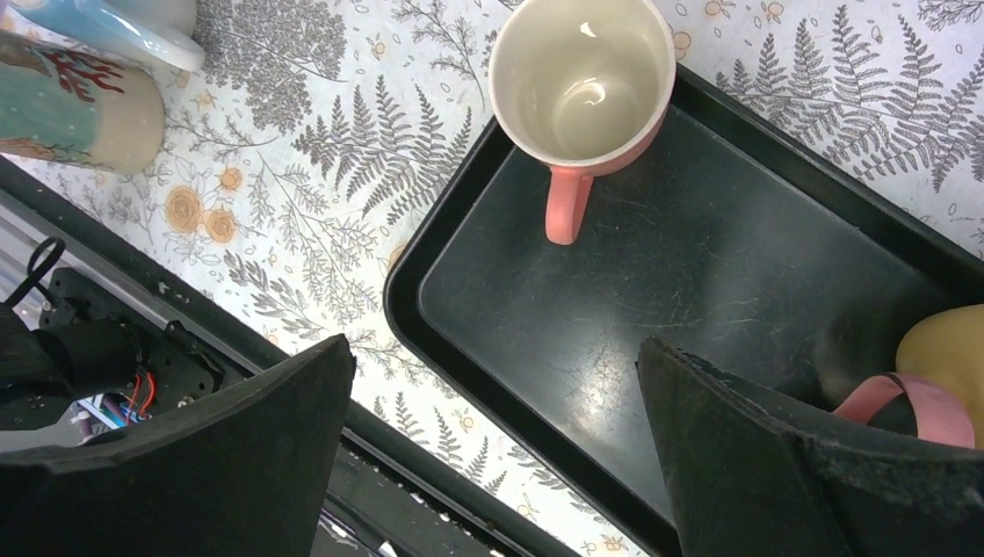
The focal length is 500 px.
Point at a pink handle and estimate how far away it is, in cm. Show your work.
Pixel: (569, 180)
Edge pixels: (563, 244), (572, 168)
Span in pixels = sqrt((572 - 563)^2 + (244 - 168)^2) = 77 px
Actual span ≈ 3.8 cm
Depth = focal length * actual span / span in pixels = 500 * 3.8 / 77 = 24.7 cm
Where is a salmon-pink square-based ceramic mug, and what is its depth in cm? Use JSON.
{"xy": [583, 64], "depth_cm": 29.0}
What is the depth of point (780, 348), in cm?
30.0
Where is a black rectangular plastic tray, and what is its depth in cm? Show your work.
Pixel: (743, 255)
Edge pixels: (532, 451), (794, 142)
Span in pixels = sqrt((794 - 532)^2 + (451 - 142)^2) = 405 px
Actual span ≈ 23.8 cm
Depth = focal length * actual span / span in pixels = 500 * 23.8 / 405 = 29.4 cm
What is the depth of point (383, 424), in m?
0.39
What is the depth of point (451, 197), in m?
0.33
